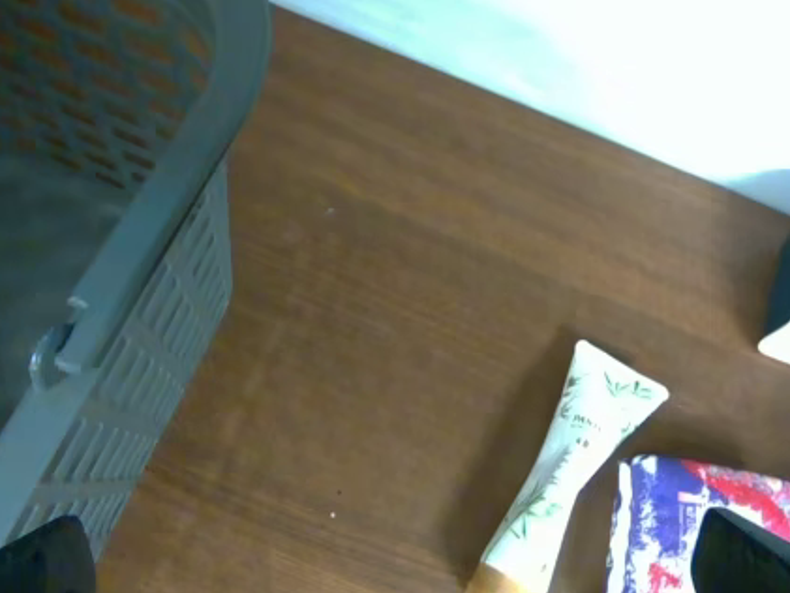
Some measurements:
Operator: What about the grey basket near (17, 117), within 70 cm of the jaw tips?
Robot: Yes
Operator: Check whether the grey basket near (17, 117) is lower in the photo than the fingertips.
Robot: No
